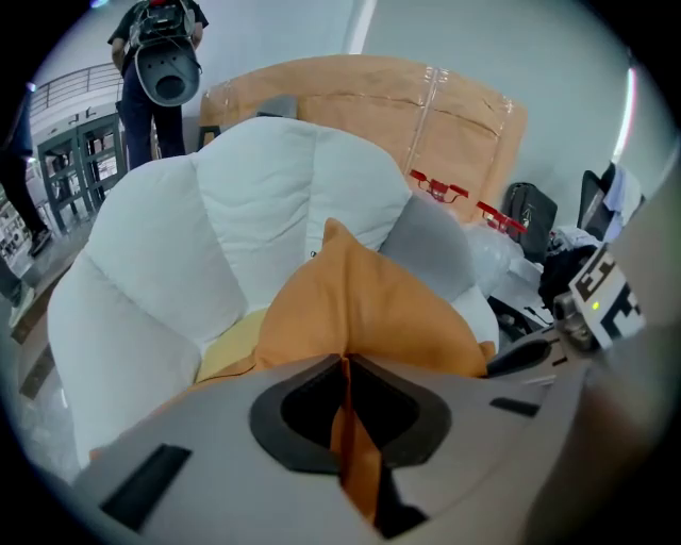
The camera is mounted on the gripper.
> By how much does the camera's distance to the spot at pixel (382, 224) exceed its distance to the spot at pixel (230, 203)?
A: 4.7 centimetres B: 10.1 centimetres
B
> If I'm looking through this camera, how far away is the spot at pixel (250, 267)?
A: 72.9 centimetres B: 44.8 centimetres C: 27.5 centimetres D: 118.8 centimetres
C
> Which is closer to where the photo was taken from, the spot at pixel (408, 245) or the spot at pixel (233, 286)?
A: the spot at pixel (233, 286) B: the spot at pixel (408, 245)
A
